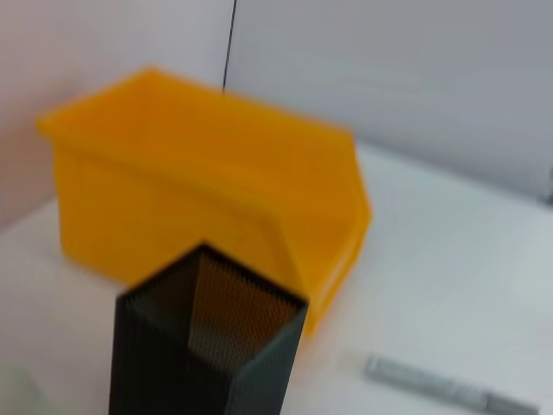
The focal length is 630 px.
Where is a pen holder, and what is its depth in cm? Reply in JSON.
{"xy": [201, 377], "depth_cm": 28.7}
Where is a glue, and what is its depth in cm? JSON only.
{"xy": [451, 389], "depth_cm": 42.1}
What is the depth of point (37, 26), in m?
0.469
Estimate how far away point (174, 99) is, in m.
0.526
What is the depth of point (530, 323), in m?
0.507
